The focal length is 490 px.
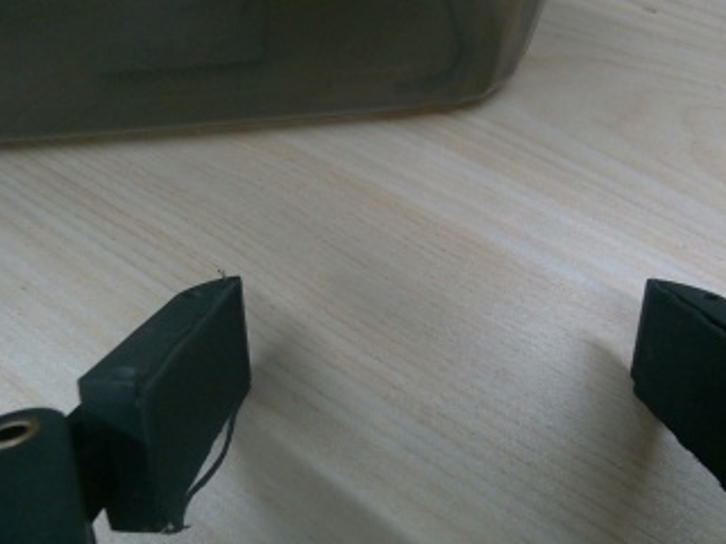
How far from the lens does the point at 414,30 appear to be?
0.121 m

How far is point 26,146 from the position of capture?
0.142 meters

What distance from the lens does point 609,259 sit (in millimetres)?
113

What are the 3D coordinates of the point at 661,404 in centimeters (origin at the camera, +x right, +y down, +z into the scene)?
(5.3, 2.4, 8.4)

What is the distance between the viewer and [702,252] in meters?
0.112

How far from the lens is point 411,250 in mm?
118

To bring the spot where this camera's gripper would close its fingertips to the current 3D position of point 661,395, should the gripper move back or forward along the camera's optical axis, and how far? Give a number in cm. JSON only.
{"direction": "back", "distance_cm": 3.0}

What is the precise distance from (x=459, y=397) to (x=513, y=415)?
1.1 cm

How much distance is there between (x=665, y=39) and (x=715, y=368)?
0.422 ft

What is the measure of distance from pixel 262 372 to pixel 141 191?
0.200ft

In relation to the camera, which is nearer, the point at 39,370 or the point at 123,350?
the point at 123,350

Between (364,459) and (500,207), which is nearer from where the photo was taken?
(364,459)

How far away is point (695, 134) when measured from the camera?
0.425 feet

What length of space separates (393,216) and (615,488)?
7.5 cm

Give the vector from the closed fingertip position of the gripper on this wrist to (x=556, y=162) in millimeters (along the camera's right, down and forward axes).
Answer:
(35, -36, 16)

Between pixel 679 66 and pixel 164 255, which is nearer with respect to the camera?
pixel 164 255

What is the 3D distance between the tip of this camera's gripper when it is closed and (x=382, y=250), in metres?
0.018

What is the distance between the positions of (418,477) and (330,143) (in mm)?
87

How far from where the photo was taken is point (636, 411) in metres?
0.096

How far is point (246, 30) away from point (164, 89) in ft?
0.093

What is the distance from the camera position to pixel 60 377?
10.8cm

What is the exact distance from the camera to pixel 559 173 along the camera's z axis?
0.126 meters

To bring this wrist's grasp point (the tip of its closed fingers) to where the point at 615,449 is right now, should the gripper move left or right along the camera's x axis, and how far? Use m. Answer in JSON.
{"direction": "right", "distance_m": 0.033}

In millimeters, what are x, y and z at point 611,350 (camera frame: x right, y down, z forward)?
(54, 17, 103)

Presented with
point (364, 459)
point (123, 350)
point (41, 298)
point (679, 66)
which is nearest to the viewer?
point (123, 350)

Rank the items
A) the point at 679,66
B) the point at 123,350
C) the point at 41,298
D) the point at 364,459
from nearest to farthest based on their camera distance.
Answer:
the point at 123,350
the point at 364,459
the point at 41,298
the point at 679,66

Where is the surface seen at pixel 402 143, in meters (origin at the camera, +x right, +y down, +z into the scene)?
(0.011, -0.035, 0.134)
